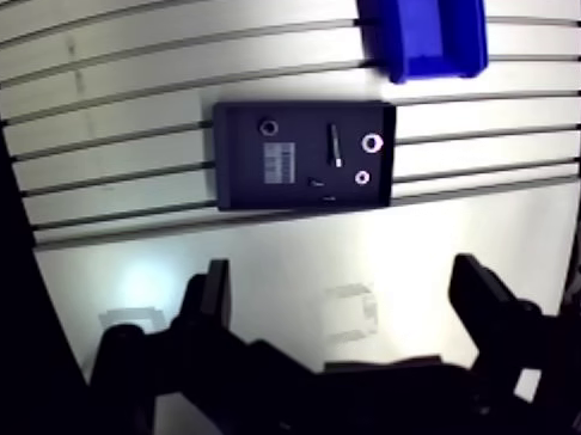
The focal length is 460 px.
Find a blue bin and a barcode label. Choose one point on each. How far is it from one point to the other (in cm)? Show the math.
Blue bin: pixel (433, 14), depth ≈ 48.3 cm
Barcode label: pixel (280, 152), depth ≈ 54.1 cm
Offset across the image ≈ 24.6 cm
Depth offset = 54.1 − 48.3 = 5.8 cm
Straight-line distance = √(offset across the image² + depth offset²) = √(24.6² + 5.8²) = 25.3 cm
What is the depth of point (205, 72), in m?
0.51
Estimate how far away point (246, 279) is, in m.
0.60
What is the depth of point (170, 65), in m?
0.50
